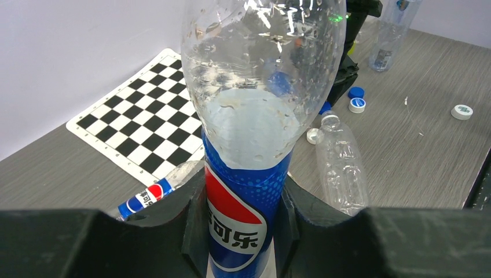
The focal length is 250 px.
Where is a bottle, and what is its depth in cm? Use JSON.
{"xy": [391, 24], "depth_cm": 49.9}
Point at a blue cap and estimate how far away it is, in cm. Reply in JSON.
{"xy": [356, 92], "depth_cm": 52.0}
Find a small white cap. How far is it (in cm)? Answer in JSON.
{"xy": [462, 111], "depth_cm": 46.3}
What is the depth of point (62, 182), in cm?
46.4
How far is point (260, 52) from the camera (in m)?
0.07
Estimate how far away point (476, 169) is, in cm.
39.9
